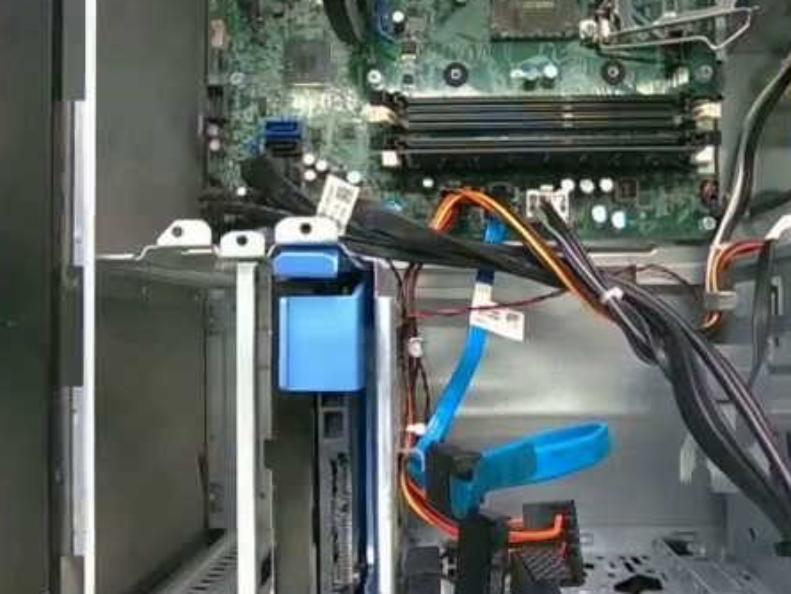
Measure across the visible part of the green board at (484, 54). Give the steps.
Physical size ≈ 24.1 cm
Edge pixels: (210, 48), (715, 60)
Apparent size = √((715 − 210)² + (60 − 48)²) = 505 px
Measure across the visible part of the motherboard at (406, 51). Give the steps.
Physical size ≈ 24.2 cm
Edge pixels: (210, 47), (718, 59)
Apparent size = √((718 − 210)² + (59 − 47)²) = 508 px
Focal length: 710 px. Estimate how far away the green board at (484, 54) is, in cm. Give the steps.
Distance = focal length × physical size / apparent size = 710 × 24.1 / 505 = 33.9 cm
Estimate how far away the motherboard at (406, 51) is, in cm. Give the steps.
Distance = focal length × physical size / apparent size = 710 × 24.2 / 508 = 33.8 cm
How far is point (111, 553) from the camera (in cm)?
22.9
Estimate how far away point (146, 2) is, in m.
0.26
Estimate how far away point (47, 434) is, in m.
0.18
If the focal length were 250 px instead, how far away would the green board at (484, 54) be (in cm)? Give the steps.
Distance = focal length × physical size / apparent size = 250 × 24.1 / 505 = 11.9 cm
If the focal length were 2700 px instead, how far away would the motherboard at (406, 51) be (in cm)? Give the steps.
Distance = focal length × physical size / apparent size = 2700 × 24.2 / 508 = 128.6 cm
